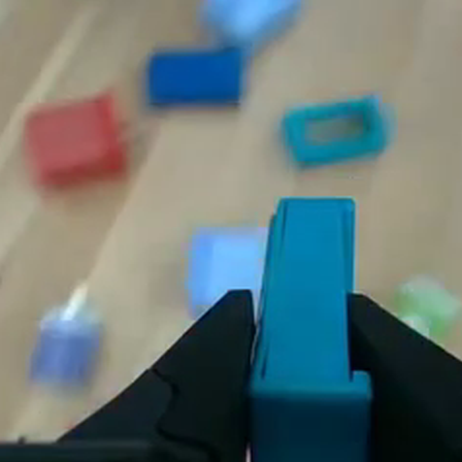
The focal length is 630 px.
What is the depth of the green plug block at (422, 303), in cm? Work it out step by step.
Actual size ≈ 3.2 cm
Edge pixels: (400, 289), (452, 322)
Size in the image = sqrt((452 - 400)^2 + (322 - 289)^2) = 62 px
Distance = focal length * actual size / size in the image = 630 * 3.2 / 62 = 32.5 cm
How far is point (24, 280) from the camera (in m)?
0.36
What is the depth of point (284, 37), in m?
0.45
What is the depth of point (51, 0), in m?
0.45
